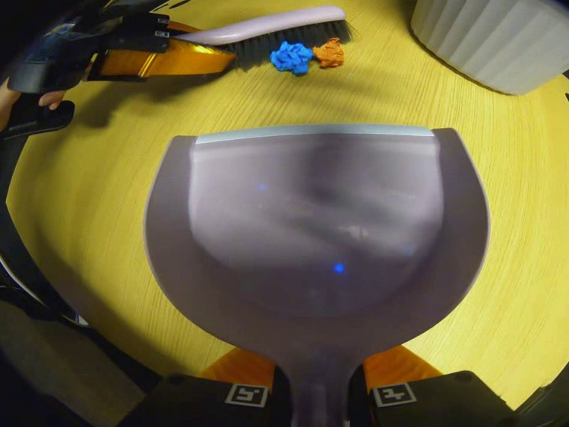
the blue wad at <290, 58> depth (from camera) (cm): 19
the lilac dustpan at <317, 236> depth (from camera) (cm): 15
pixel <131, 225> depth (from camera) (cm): 20
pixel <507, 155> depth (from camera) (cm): 15
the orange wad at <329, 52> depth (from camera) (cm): 19
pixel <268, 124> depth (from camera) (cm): 19
